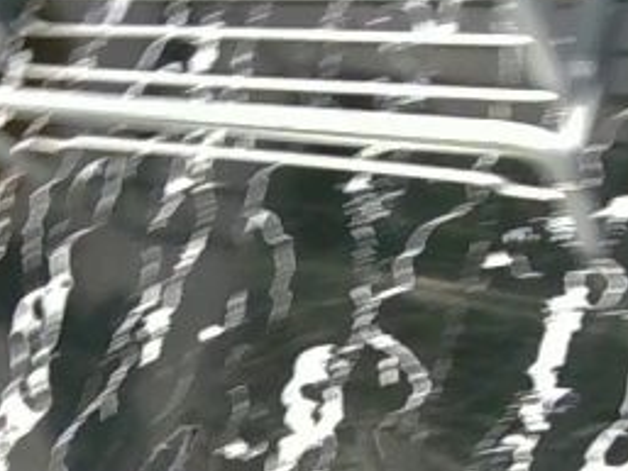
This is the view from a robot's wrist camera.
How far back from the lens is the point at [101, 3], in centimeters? 55.5 centimeters.
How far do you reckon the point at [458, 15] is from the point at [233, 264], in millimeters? 156 millimeters.
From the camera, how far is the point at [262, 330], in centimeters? 43.8 centimeters.
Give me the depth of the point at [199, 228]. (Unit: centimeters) 47.2 centimeters.
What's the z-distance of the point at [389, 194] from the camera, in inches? 17.2 inches.
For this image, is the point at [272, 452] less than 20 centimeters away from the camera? No.
